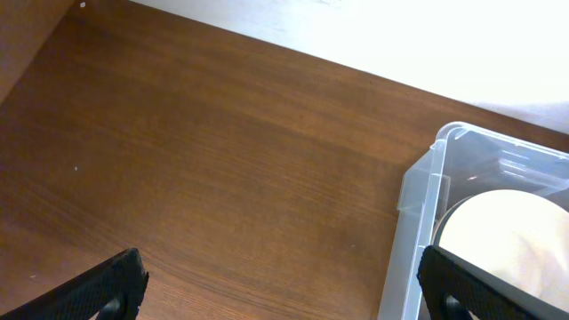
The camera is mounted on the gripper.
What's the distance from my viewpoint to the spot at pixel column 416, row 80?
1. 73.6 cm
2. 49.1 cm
2.
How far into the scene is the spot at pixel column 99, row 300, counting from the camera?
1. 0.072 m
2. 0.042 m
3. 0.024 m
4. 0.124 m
1.
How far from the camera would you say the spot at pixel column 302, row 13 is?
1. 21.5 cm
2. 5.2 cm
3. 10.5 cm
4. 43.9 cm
4.
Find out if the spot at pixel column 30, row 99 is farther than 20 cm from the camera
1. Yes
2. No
1.
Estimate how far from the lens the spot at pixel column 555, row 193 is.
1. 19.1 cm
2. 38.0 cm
2.
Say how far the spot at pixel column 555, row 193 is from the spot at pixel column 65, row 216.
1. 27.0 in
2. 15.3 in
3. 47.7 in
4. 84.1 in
1.
